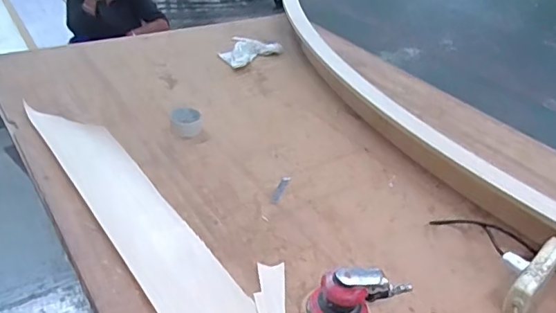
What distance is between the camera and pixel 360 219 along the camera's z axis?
3.334ft

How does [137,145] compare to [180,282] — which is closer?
[180,282]

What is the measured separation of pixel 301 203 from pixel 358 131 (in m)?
0.36

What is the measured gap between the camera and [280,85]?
1488 millimetres

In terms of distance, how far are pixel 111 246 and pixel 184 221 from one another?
0.472 ft

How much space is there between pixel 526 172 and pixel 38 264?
1650mm

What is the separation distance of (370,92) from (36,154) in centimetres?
82.4

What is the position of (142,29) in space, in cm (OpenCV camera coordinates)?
(-70.7, -66.1, 252.8)

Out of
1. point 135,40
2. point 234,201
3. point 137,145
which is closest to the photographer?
point 234,201

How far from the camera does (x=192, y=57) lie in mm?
1597

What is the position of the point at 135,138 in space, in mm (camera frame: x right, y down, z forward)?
(-340, -42, 1163)

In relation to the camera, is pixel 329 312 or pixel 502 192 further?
pixel 502 192

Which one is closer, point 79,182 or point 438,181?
point 79,182

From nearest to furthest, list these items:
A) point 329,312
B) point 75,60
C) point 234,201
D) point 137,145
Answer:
point 329,312
point 234,201
point 137,145
point 75,60

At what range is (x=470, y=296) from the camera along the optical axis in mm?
871

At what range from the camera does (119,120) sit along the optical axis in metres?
1.24

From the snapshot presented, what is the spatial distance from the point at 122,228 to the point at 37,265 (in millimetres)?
1084

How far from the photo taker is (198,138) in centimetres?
119.9

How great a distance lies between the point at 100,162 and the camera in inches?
42.04

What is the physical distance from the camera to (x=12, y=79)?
1.35 metres

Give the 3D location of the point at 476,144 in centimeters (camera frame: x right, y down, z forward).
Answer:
(53.4, -3.3, 130.5)

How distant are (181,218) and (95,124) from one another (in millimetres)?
410

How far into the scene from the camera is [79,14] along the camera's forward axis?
7.762 ft
